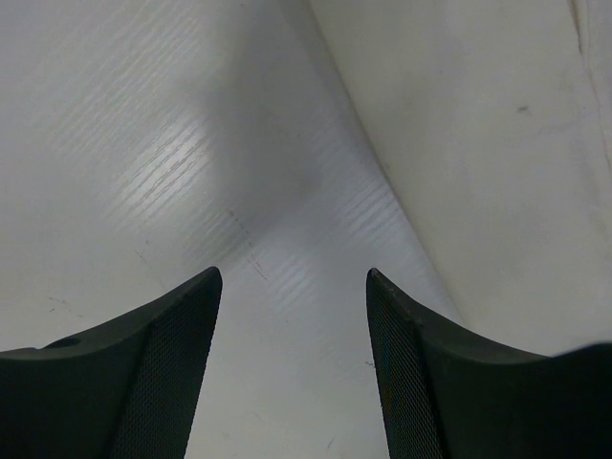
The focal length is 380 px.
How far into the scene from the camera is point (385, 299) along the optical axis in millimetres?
113

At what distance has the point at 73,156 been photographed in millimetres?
172

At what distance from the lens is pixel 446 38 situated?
16.4 cm

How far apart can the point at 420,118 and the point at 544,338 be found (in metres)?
0.178

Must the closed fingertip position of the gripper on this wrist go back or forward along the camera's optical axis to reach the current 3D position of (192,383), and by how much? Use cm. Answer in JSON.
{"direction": "back", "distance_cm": 3.4}

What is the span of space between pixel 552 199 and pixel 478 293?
0.067 metres

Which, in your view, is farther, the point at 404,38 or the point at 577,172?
the point at 577,172

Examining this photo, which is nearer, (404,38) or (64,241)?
(404,38)

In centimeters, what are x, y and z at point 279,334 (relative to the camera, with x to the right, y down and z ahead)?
(-1.6, 6.1, 22.5)

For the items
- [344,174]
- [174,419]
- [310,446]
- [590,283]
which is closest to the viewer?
[174,419]

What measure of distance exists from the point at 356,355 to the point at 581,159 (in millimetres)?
167

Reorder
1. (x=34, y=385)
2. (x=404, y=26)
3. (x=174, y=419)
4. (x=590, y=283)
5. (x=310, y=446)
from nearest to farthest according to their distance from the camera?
(x=34, y=385) → (x=174, y=419) → (x=404, y=26) → (x=590, y=283) → (x=310, y=446)

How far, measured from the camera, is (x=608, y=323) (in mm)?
250

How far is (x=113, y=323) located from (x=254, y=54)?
0.407 feet

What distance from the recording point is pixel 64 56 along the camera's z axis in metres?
0.155

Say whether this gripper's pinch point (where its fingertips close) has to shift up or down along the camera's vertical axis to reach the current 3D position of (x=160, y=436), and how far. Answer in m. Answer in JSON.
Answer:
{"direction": "down", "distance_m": 0.033}

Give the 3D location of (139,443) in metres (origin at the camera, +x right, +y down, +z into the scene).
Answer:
(-0.036, 0.046, 0.081)

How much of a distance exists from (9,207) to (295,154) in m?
0.140

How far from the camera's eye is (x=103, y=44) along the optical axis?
155mm

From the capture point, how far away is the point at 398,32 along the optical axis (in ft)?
0.530

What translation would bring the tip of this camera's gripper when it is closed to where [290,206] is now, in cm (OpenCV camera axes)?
(-0.2, -3.0, 4.2)

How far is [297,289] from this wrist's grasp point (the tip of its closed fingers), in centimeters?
6.5

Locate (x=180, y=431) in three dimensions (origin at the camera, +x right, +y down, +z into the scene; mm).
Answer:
(-36, 56, 106)

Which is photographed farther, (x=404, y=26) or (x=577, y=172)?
(x=577, y=172)

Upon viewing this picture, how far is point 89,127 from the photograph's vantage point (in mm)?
167

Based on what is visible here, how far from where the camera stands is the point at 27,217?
0.595ft

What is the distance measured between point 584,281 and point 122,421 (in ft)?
0.859
